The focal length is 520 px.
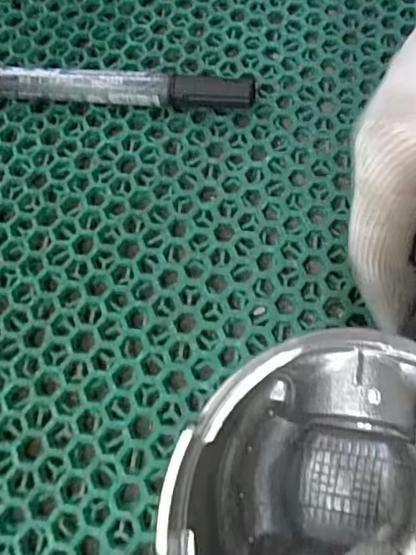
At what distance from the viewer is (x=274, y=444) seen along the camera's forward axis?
0.194m

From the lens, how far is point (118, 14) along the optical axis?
0.280 metres

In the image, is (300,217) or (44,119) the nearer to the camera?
(300,217)

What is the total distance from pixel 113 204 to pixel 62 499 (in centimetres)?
12.0

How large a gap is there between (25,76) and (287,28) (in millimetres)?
136

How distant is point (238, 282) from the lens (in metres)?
0.235

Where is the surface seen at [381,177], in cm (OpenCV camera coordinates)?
(5.9, -3.4, 16.7)

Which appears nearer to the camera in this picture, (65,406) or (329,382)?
(329,382)

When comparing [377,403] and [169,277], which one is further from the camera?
[169,277]

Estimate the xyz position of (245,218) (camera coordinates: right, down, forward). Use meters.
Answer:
(0.018, -0.029, 0.242)

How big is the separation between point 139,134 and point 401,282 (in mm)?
152

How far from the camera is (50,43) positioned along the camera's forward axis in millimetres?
281

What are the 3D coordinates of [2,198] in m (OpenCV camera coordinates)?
(-0.095, -0.040, 0.263)

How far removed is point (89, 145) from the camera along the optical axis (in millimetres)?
265

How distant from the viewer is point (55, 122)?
27.1 cm

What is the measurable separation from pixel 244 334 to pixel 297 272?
0.035m

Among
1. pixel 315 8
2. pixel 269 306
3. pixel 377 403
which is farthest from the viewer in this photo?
pixel 315 8

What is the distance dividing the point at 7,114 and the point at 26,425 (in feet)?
0.490

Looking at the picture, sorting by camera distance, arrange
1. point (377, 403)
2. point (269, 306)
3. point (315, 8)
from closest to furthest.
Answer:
point (377, 403)
point (269, 306)
point (315, 8)

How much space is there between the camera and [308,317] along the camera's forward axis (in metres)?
0.229

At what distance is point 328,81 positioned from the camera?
0.811 feet

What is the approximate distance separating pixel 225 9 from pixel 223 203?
0.117 meters

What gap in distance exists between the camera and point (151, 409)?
0.752ft
